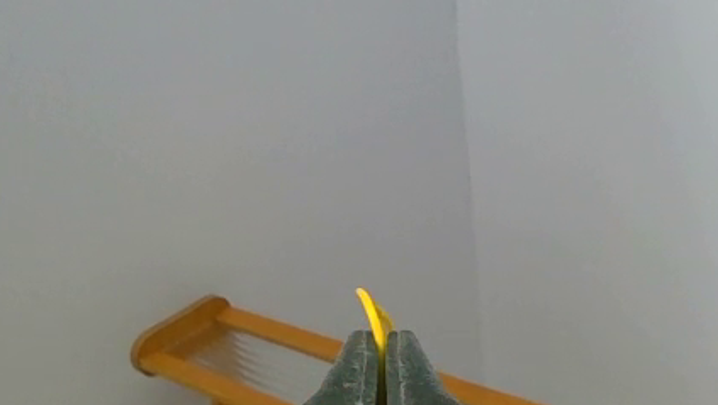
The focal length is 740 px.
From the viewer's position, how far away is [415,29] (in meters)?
0.716

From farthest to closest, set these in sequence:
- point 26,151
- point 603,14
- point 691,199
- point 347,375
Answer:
point 26,151, point 603,14, point 691,199, point 347,375

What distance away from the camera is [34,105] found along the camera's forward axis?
63.8cm

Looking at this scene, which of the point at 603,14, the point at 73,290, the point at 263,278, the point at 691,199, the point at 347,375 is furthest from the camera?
the point at 263,278

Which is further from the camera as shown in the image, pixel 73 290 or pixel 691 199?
pixel 73 290

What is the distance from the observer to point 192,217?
0.707m

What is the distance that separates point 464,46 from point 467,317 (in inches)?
11.95

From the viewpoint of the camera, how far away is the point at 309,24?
0.686 m

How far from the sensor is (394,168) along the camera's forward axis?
0.754m

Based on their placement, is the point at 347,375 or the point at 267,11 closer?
the point at 347,375

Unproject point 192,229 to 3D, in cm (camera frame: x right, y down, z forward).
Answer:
(-15.8, 2.7, 71.0)

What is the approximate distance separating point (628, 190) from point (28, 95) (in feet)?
1.634

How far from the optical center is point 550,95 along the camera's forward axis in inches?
25.07

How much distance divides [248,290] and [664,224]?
40.3 cm

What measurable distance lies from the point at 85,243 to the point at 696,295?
1.724 feet

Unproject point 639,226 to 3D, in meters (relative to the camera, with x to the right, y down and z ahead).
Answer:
(0.221, 0.019, 0.574)

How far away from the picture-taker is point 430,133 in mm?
753

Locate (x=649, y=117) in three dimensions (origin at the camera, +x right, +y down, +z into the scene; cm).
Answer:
(21.4, -6.2, 54.2)

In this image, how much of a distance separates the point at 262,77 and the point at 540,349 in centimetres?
38.5

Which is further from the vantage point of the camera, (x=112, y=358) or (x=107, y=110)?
(x=112, y=358)

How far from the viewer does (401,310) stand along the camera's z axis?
0.809m

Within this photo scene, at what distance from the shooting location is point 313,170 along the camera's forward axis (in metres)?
0.728

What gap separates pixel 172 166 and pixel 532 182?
333 millimetres
